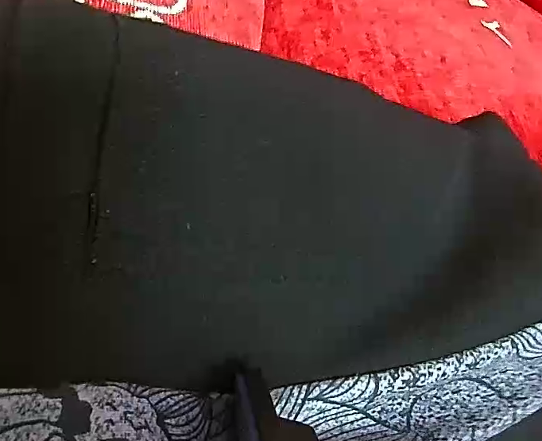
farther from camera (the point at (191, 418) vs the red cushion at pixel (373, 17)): the red cushion at pixel (373, 17)
